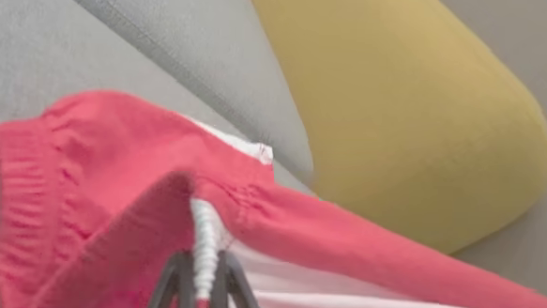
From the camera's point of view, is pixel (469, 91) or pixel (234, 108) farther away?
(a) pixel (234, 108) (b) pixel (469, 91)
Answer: b
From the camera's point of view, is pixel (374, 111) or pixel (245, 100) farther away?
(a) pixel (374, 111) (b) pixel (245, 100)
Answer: a
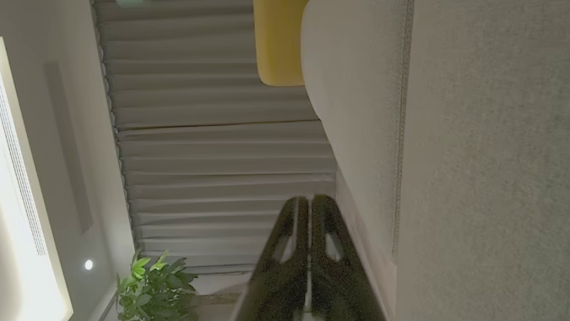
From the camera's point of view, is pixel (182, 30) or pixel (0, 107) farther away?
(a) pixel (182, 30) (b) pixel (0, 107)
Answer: a
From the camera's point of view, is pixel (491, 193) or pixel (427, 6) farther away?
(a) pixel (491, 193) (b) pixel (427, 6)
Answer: b
